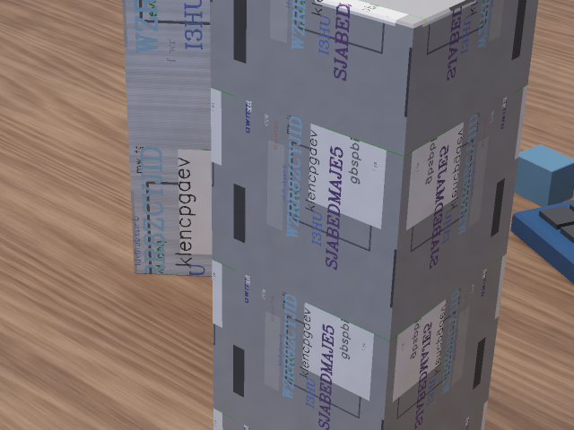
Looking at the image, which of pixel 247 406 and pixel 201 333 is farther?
pixel 201 333

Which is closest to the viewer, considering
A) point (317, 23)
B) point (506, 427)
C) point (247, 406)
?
point (317, 23)

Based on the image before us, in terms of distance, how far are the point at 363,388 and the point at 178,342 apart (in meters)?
0.171

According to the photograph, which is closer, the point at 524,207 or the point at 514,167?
the point at 514,167

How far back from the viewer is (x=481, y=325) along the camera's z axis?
435 millimetres

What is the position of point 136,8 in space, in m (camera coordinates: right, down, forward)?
(-0.066, -0.090, 0.536)

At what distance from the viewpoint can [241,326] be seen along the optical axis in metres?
0.427

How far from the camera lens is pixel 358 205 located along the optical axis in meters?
0.370

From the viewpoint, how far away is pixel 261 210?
39.9cm

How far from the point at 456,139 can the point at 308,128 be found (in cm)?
4.6

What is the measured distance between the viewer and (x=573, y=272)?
1.963 ft

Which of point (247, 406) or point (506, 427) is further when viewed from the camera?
point (506, 427)

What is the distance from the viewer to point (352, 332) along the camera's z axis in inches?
15.45

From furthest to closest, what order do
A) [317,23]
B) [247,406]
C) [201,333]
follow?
[201,333] → [247,406] → [317,23]

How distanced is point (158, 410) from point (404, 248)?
0.588ft

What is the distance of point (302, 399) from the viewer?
0.420 m

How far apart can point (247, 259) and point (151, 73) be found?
0.546 ft

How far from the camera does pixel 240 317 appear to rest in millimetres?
425

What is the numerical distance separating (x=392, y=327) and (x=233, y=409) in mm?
92

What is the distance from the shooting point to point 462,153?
38.0cm

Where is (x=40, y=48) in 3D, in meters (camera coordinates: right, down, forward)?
(-0.173, -0.117, 0.864)

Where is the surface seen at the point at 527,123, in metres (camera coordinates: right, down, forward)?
(0.151, -0.058, 0.771)

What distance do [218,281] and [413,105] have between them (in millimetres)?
113
